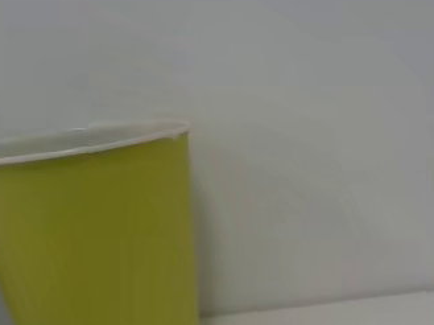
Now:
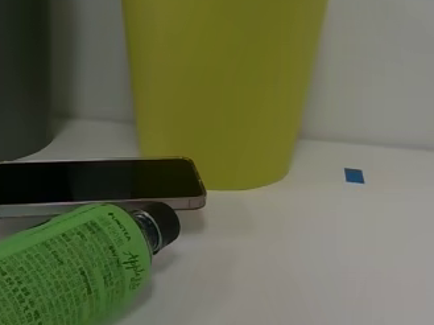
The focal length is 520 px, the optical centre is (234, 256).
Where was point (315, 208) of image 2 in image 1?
out of view
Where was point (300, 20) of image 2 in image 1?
[159, 233]
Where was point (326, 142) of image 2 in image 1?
[241, 313]
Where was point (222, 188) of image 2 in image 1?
out of view
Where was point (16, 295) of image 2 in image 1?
out of view
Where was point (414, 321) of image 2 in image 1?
out of view
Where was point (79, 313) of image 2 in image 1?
out of view
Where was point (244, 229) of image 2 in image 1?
out of view
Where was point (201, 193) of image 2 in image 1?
out of view
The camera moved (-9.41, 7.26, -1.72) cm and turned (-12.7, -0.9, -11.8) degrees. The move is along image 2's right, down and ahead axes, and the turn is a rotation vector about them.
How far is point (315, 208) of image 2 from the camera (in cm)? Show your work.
In image 1: out of view, so can't triangulate
Depth ~ 47.0 cm
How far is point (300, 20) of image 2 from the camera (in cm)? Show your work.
In image 1: (159, 233)
Lens distortion: small
Corrected for the turn = (159, 233) rotated by (12.7, 0.9, 11.8) degrees = (183, 101)
Parallax in x = 183 - 300 = -117 px
Pixels from centre = 183 - 234 = -51 px
Depth = (focal length * move right - pixels from centre * move ahead) / parallax = (520 * (-9.41) - (-51) * (-1.72)) / (-117) = (-4893.2 - 87.72) / (-117) = -4980.92 / (-117) = 42.6 cm
